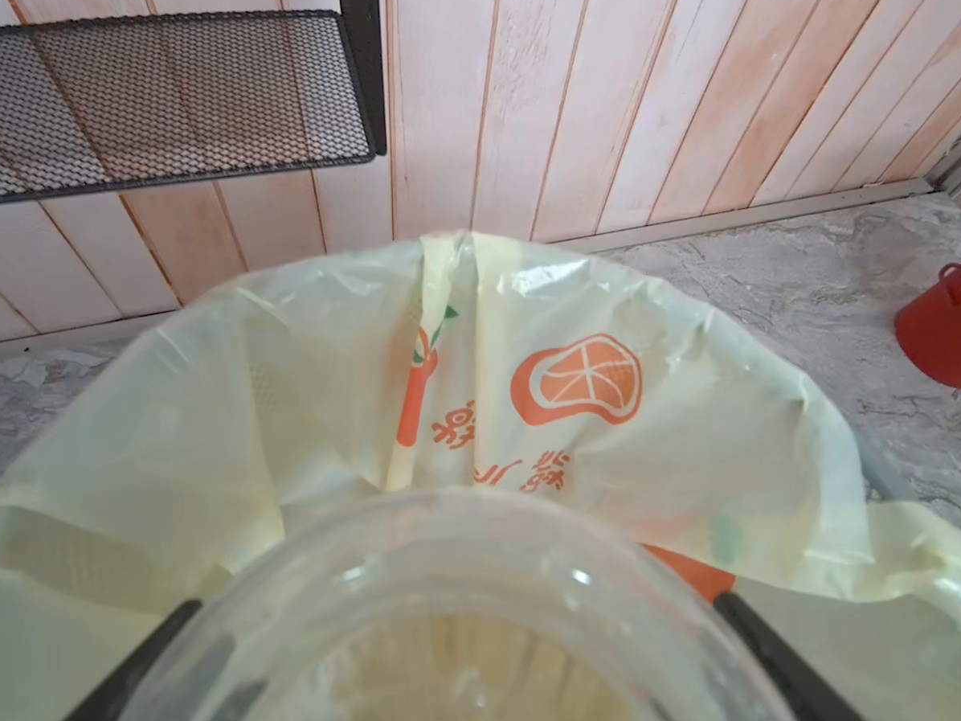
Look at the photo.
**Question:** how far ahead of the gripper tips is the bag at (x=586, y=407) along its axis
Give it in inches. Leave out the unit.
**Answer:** 4.6

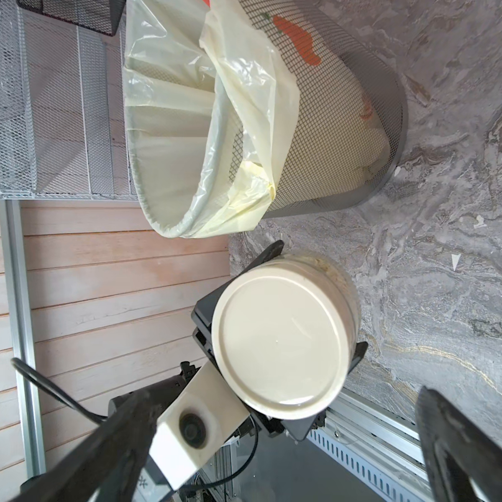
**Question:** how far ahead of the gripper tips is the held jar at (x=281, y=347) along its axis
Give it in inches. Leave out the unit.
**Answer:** 1.9

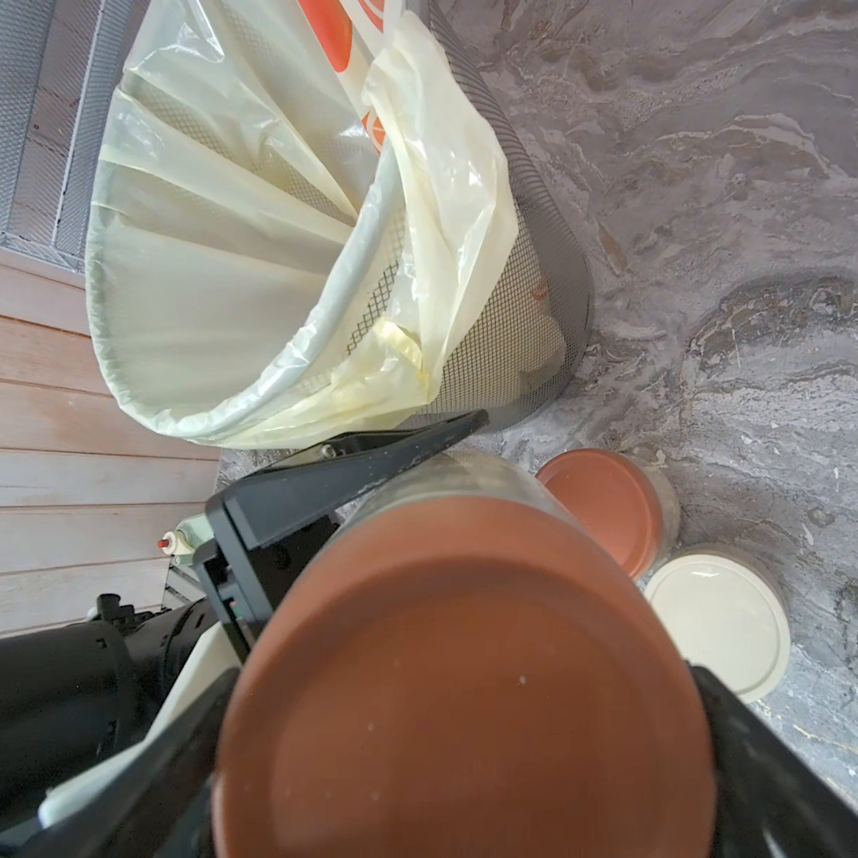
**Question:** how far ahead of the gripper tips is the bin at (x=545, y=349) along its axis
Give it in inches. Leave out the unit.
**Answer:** 11.9

